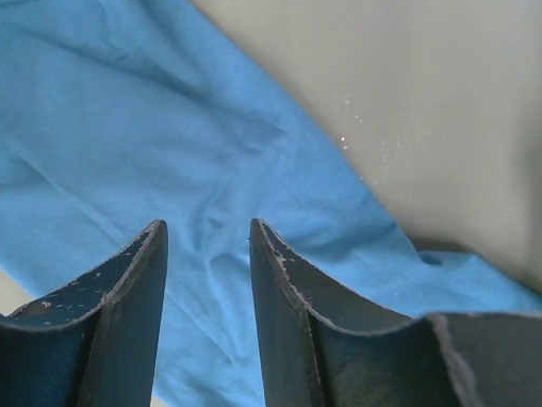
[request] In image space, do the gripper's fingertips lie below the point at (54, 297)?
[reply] no
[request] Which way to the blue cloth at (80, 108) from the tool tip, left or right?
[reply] left
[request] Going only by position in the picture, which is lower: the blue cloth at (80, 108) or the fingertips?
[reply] the fingertips
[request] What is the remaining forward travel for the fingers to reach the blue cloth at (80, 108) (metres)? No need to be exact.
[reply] 0.11
